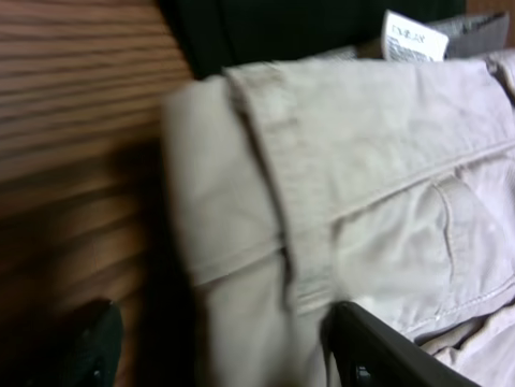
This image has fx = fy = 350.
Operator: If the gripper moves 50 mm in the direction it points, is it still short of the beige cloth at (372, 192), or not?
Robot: No
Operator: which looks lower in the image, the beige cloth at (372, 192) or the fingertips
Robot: The fingertips
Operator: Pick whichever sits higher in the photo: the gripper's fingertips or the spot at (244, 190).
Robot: The spot at (244, 190)
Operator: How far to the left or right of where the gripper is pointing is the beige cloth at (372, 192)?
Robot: 45 mm to the right
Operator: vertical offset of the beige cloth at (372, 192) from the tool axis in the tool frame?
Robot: 26 mm up
